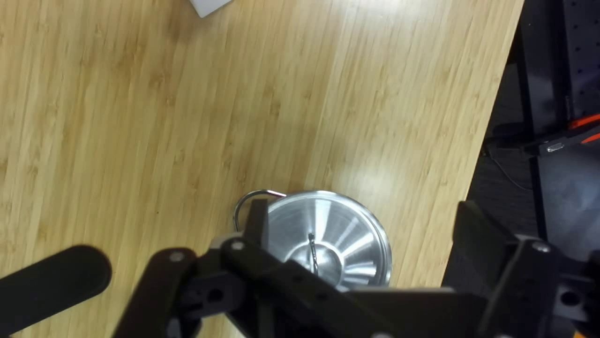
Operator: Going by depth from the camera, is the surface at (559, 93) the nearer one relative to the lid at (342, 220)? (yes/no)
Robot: no
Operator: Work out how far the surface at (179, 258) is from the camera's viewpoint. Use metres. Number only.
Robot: 0.106
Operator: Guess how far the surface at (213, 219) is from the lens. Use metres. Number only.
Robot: 0.301
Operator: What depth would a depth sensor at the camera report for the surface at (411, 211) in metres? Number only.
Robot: 0.320
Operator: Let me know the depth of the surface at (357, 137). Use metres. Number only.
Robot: 0.304
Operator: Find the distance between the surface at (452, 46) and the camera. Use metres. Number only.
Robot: 0.302
